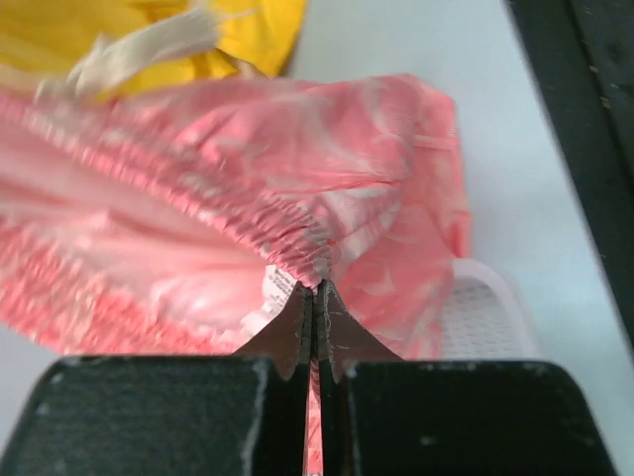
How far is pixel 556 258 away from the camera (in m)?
0.35

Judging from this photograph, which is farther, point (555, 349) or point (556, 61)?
point (555, 349)

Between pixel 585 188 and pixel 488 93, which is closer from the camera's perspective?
pixel 585 188

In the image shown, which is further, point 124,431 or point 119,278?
point 119,278

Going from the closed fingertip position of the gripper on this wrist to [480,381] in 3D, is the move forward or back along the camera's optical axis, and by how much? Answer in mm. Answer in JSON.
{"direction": "back", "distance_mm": 116}

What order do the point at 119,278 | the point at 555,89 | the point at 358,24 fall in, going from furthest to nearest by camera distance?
the point at 358,24 > the point at 555,89 > the point at 119,278

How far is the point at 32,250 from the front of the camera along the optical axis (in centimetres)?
21.2

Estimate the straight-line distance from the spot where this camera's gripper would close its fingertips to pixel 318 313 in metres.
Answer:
0.04

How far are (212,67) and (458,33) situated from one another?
14.43 inches

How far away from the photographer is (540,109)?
331 millimetres

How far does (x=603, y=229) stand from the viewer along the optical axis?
0.32m

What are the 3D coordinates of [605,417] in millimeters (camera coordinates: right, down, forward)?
(262, 163, 352)

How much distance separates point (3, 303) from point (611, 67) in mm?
430

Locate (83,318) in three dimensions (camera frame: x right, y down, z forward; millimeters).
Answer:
(-132, 43, 213)

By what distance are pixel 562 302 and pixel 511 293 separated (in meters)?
0.12

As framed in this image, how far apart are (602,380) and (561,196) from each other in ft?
0.56

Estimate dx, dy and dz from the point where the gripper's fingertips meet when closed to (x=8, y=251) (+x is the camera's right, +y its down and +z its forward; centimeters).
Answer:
(-16.7, -1.2, 5.8)

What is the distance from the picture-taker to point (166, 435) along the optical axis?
0.03 metres

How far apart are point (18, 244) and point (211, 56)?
18.08 inches

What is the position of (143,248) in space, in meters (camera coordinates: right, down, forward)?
(-0.100, 0.004, 0.218)

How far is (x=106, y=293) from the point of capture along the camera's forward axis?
219 mm

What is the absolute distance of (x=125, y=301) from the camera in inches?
8.58

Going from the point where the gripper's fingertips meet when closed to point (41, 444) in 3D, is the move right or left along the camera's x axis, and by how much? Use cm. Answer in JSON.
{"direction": "left", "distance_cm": 2.0}

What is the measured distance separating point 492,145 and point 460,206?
2.53 inches

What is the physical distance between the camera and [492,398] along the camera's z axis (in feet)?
0.11

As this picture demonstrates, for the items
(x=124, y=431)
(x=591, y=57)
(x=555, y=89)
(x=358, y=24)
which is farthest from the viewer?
(x=358, y=24)

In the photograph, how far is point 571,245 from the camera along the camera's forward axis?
0.34 metres
